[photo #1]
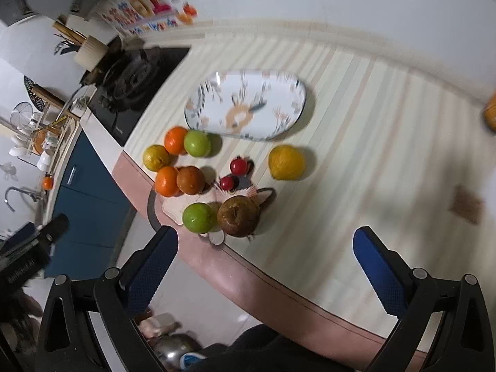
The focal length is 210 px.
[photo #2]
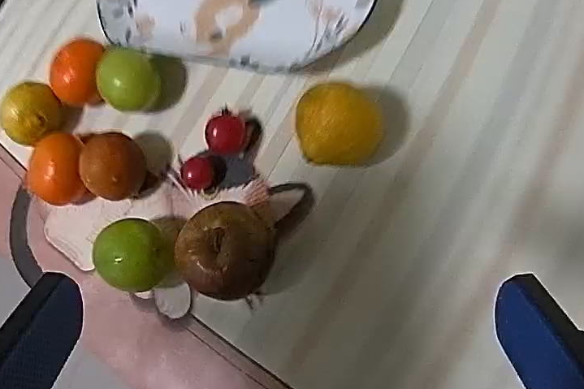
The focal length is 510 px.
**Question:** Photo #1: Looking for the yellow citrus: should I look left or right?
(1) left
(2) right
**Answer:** 1

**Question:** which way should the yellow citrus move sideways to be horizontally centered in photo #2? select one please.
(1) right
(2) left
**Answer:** 1

